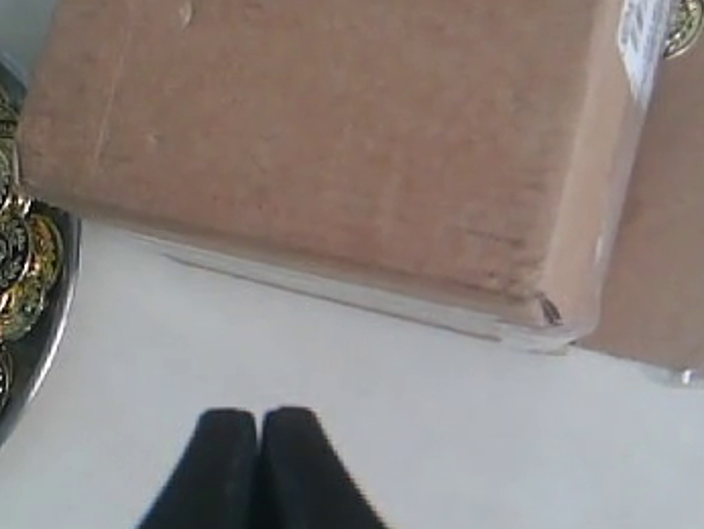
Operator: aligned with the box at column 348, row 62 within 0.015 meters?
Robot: No.
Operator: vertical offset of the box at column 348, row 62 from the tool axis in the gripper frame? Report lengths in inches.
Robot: up: 1.0
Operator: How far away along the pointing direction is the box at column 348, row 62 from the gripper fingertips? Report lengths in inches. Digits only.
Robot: 4.7
